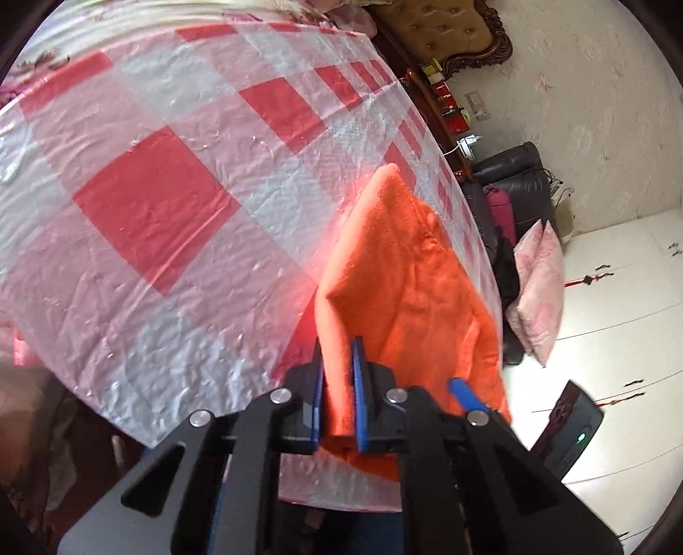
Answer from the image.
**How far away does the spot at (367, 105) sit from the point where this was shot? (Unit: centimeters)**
25 cm

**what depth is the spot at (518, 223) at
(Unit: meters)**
1.11 m

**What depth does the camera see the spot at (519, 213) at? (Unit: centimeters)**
109 cm

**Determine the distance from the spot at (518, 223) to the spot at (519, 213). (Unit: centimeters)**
5 cm

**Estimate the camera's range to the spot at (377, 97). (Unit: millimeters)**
280 mm

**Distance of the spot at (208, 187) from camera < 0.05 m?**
no

